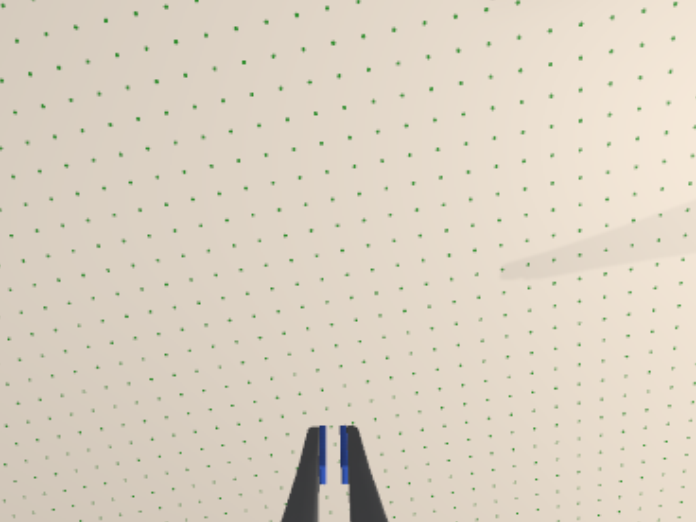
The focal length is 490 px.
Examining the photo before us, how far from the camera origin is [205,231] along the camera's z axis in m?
0.220

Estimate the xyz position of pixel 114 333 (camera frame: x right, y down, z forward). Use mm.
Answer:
(-115, 36, 233)

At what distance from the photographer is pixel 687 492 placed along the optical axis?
11.19 inches

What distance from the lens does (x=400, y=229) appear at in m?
0.225

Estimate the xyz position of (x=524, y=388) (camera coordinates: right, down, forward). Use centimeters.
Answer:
(9.2, 6.8, 25.5)

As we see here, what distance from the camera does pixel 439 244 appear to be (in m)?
0.228

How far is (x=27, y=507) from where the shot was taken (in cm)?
26.5

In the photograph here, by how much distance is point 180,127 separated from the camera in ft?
0.675

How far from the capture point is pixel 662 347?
25.2cm

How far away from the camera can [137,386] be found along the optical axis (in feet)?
0.798

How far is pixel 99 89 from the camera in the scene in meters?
0.200
